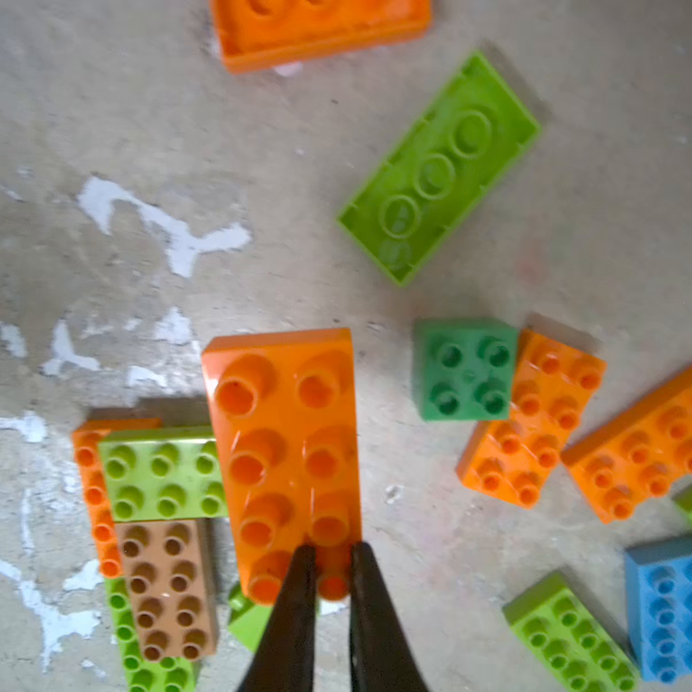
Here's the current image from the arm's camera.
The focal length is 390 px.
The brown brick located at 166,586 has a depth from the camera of 15.5 cm.
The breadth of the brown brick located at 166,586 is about 3.2 cm.
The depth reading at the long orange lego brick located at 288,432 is 8.5 cm.
